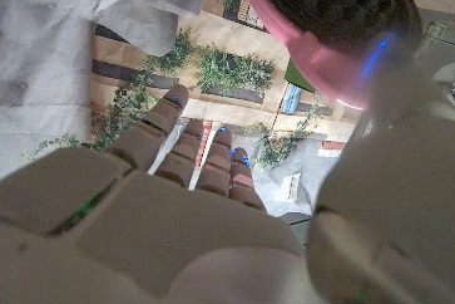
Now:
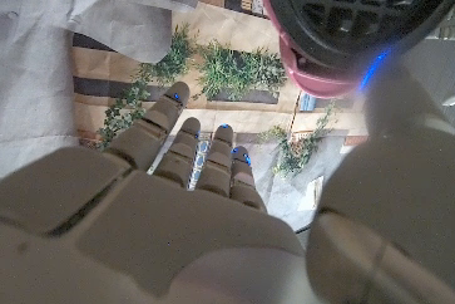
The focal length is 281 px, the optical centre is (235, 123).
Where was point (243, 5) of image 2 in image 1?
[239, 17]
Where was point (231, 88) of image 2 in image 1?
[222, 85]
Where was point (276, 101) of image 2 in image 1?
[261, 100]
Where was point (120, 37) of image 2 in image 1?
[134, 31]
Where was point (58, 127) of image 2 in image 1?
[75, 99]
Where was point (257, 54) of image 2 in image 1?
[248, 59]
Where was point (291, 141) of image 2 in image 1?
[272, 137]
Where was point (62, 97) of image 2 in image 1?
[81, 75]
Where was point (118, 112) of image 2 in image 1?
[125, 92]
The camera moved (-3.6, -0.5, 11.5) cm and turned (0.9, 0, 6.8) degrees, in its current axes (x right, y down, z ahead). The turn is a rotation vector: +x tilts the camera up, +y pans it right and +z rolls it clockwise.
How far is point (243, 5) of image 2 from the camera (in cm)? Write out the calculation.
Match in image 1: (239, 17)
Lens distortion: small, but non-square pixels can throw off triangulation
Depth by eye ≈ 60.1 cm
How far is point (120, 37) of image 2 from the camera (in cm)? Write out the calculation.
Match in image 1: (134, 31)
Lens distortion: small, but non-square pixels can throw off triangulation
Depth by eye ≈ 51.0 cm
